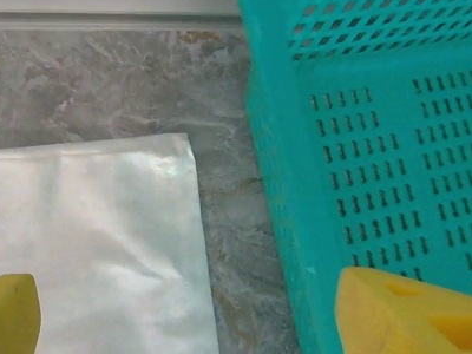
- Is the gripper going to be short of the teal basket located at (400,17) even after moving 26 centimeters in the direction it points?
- No
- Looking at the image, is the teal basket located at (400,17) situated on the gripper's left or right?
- Going by the photo, right.
